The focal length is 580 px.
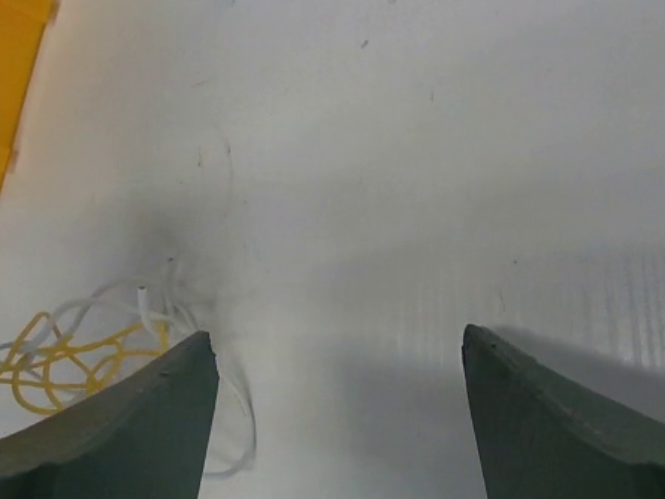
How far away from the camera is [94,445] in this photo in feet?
0.257

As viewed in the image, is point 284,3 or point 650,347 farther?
point 284,3

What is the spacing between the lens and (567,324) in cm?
15.1

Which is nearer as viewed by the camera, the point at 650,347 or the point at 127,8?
the point at 650,347

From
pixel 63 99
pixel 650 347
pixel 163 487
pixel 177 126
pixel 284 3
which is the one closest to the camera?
pixel 163 487

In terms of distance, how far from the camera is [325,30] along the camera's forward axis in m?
0.218

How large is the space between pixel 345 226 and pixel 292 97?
0.058 meters

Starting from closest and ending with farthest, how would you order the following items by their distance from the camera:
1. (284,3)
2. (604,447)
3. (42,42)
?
(604,447), (284,3), (42,42)

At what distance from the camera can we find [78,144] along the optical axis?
30.8cm

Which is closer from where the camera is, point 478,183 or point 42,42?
point 478,183

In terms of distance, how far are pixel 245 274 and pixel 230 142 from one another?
2.20 inches

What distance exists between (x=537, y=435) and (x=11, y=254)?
1.058ft

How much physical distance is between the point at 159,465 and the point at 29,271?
25.6cm

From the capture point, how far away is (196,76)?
0.849 feet

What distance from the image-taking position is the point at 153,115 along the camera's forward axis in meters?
0.273

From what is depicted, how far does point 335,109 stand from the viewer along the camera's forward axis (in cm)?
20.9

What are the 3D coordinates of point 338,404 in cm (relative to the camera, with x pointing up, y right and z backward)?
(-5.1, 0.2, -18.9)

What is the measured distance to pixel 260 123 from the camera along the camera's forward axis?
23.1 centimetres

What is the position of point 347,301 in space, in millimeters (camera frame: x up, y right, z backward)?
(-17, 5, -193)

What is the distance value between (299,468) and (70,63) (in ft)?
0.843

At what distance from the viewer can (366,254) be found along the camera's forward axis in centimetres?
19.1

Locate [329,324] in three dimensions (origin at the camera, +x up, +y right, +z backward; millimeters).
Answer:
(-25, -1, -196)

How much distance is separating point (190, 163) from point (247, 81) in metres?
0.043
